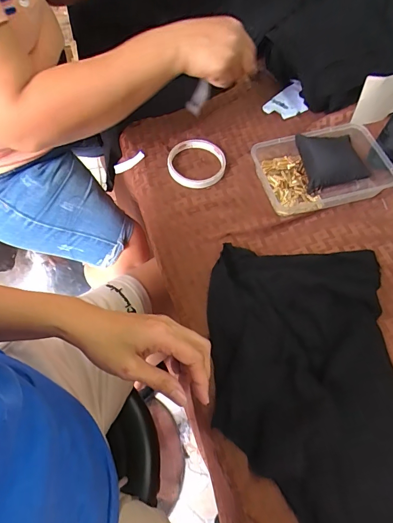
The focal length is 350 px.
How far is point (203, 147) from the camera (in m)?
0.518
